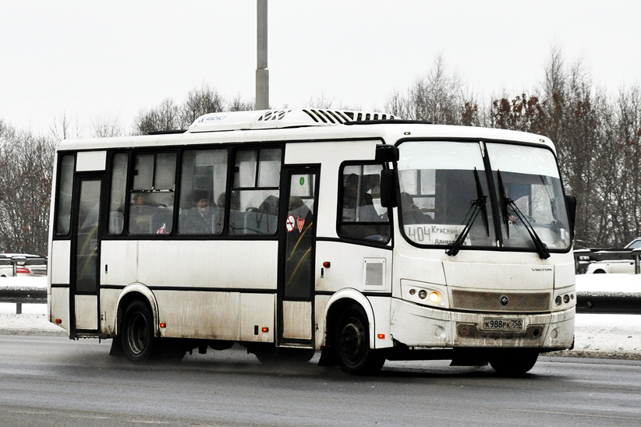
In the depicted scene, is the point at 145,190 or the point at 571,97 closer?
the point at 145,190

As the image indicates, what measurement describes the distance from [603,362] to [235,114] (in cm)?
595

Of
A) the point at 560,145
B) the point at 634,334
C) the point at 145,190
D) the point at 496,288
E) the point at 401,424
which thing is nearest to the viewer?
the point at 401,424

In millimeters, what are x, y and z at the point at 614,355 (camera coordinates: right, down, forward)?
(4262, 2066, 18950)

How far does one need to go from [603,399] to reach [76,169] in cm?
925

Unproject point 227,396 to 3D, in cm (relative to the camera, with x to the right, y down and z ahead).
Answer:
(-92, 181, 1296)

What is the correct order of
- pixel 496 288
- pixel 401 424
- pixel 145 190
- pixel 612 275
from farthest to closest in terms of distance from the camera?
pixel 612 275 > pixel 145 190 > pixel 496 288 > pixel 401 424

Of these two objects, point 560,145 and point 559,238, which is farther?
point 560,145

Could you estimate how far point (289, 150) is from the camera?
15967 millimetres

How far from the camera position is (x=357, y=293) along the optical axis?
14784 millimetres

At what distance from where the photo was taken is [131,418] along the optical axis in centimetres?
1108

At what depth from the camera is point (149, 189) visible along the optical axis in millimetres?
17667

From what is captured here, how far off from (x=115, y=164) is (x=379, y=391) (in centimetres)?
652

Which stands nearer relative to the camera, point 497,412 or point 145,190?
point 497,412

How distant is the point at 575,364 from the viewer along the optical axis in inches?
682

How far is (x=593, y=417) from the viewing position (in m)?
10.9

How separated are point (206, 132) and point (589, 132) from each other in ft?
160

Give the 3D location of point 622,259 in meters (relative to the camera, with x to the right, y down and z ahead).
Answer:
(10.42, 1.57, 44.91)

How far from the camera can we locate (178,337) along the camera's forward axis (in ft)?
55.3

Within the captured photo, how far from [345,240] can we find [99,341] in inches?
361

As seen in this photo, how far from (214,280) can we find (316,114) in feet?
8.11

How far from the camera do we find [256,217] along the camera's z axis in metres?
16.2

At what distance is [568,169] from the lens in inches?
2481
